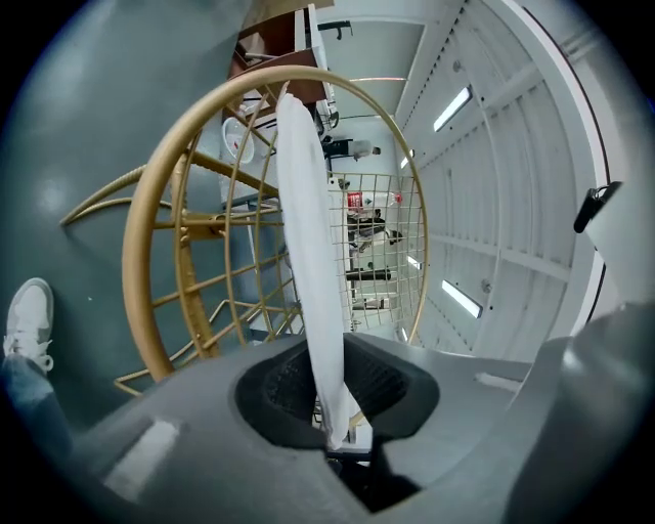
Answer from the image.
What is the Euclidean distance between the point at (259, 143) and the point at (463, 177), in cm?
315 cm
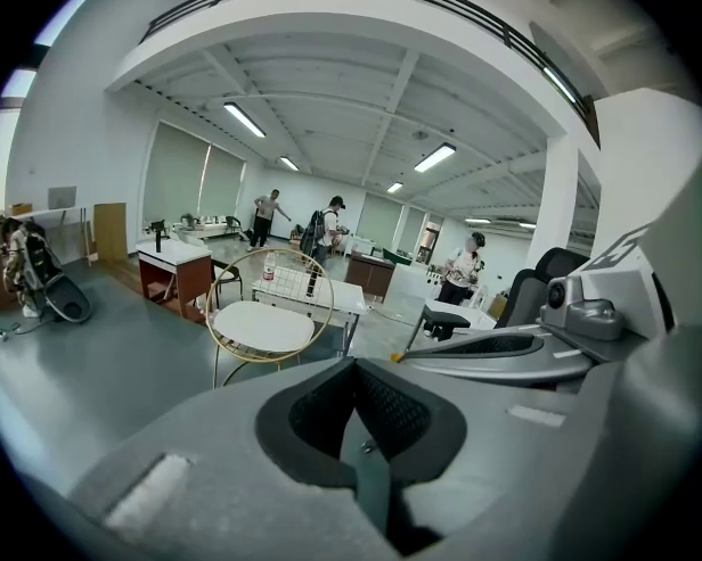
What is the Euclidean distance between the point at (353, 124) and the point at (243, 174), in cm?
445 cm
